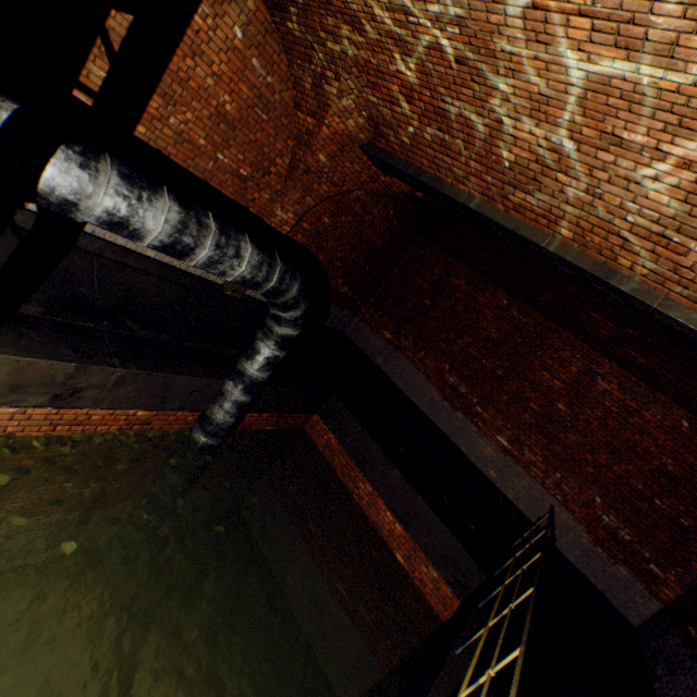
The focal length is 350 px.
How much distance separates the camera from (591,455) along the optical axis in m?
7.42

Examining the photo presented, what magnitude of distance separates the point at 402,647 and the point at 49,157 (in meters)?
8.78

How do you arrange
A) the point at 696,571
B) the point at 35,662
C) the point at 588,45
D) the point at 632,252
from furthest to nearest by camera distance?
the point at 696,571
the point at 35,662
the point at 632,252
the point at 588,45

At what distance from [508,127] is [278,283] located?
3.00m

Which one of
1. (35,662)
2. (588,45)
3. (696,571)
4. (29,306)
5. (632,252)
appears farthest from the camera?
(696,571)

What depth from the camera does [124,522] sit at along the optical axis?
658cm

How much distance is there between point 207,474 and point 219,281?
4.05 m

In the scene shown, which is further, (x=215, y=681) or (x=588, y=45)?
(x=215, y=681)

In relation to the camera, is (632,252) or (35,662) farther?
(35,662)

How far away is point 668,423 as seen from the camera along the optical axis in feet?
22.6

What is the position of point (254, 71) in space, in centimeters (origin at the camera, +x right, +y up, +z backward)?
(-141, 416, -523)

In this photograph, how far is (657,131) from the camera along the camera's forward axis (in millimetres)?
2318

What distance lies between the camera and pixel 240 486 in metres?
8.62

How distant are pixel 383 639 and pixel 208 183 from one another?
907 cm

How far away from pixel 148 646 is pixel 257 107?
9.72 metres

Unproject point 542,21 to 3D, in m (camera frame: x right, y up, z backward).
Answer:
(1.24, 2.09, -2.23)

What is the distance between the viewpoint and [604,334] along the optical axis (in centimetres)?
692

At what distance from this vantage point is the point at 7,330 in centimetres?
375

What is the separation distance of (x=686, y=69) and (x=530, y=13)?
38.6 inches

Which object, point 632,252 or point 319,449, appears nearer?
point 632,252

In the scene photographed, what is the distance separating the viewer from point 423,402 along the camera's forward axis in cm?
956

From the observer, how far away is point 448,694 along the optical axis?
3619 millimetres

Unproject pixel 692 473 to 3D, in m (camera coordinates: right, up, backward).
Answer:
(6.49, -2.36, -6.58)
